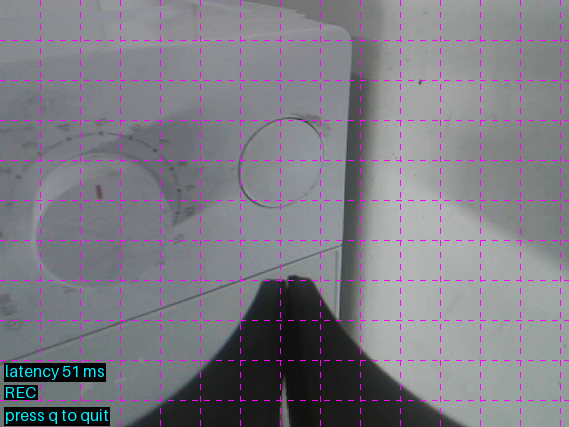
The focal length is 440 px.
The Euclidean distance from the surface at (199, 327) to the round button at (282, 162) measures 3in.
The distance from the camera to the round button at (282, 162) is 6in.
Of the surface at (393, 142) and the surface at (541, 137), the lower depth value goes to the surface at (541, 137).
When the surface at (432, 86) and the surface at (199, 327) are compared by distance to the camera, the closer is the surface at (432, 86).
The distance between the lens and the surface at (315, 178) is 7in.
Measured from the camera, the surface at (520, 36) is 5in away.
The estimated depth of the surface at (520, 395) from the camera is 6in.
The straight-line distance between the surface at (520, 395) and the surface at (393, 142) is 4in.
